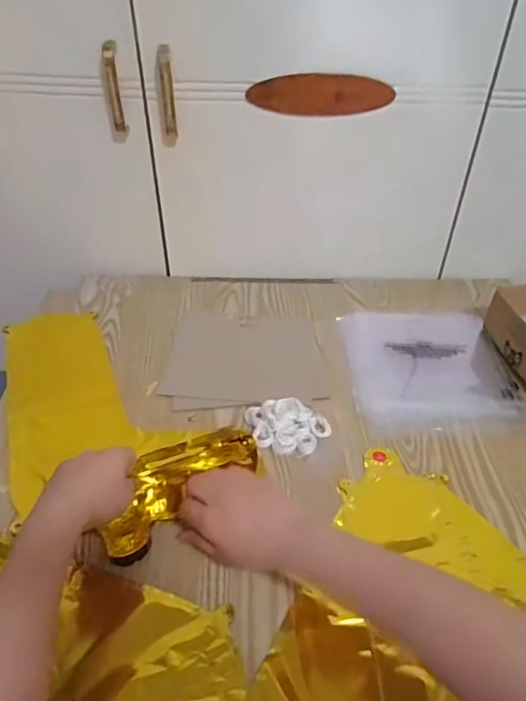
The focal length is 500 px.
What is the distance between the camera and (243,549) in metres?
0.40

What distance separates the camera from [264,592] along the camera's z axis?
0.43 meters

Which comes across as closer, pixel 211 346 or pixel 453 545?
pixel 453 545

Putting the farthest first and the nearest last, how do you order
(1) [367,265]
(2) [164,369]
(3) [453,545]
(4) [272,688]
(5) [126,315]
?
(1) [367,265], (5) [126,315], (2) [164,369], (3) [453,545], (4) [272,688]

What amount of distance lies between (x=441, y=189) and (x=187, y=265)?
41.6cm

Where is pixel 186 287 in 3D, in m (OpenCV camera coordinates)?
(-0.119, -0.099, 0.800)

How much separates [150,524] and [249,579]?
10.9cm

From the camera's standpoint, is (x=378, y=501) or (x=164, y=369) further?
(x=164, y=369)

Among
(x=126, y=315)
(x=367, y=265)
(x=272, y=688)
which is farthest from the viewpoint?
(x=367, y=265)

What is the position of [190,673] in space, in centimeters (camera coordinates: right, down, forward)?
(-5.7, 25.2, 37.8)

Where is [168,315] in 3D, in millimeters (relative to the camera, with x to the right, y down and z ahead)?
(-138, -50, 744)

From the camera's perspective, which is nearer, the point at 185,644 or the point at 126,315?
the point at 185,644

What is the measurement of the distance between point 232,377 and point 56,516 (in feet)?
1.06

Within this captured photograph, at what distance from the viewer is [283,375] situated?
2.127 feet

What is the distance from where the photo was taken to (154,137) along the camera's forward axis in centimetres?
70.1

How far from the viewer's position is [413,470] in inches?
21.31

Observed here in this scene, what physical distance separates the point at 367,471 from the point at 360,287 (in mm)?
365

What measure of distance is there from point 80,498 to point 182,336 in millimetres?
353

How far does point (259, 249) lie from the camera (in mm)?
859

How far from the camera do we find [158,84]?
65.9 cm

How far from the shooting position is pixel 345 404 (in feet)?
1.99

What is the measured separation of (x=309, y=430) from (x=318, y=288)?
0.31 m

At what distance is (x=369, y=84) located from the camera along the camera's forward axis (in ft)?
2.16
